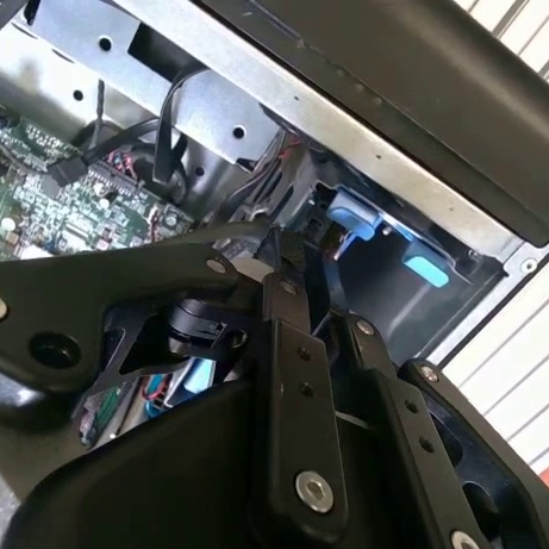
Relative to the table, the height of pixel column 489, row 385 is 0.0 inches.
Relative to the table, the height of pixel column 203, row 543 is 10.3 inches.
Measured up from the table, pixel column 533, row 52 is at 0.0 inches.
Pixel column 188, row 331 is 8.1 inches above the table.
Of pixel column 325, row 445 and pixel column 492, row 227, pixel column 492, row 227 is lower.
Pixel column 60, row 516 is 10.4 inches above the table.
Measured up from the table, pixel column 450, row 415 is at 8.7 inches.
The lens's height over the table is 11.8 inches.
